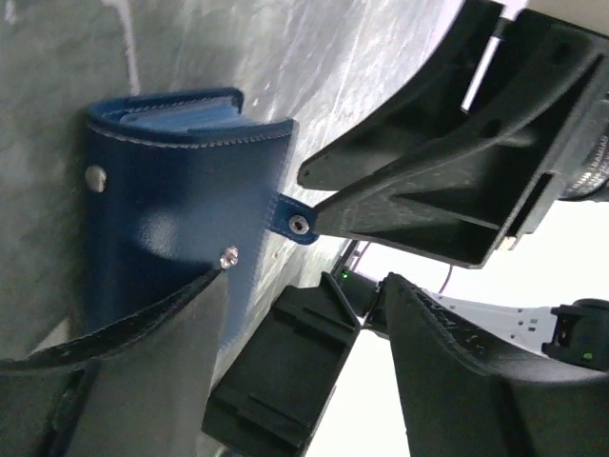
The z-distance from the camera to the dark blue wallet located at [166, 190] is 11.2 cm.
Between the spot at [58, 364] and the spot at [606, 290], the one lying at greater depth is the spot at [606, 290].
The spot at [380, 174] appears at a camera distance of 17.0 cm.
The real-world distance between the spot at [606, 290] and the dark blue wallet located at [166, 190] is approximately 87.4 cm.
